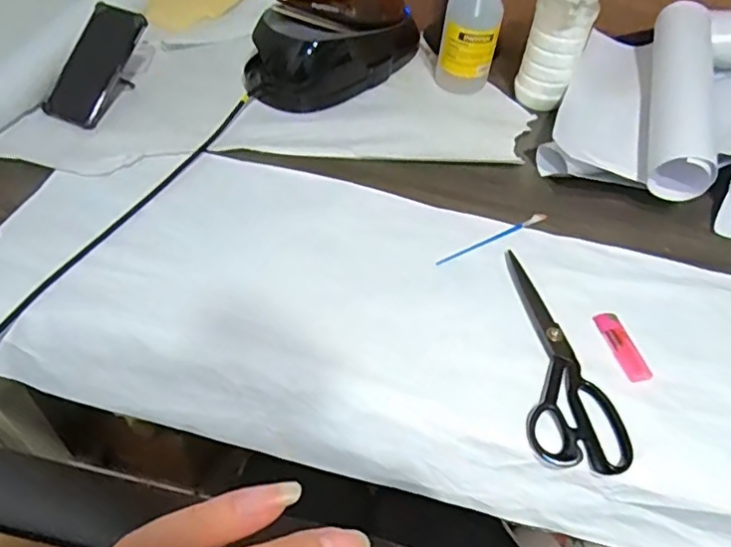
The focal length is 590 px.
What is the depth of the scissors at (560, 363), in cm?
56.6
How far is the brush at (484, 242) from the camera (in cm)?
66.6
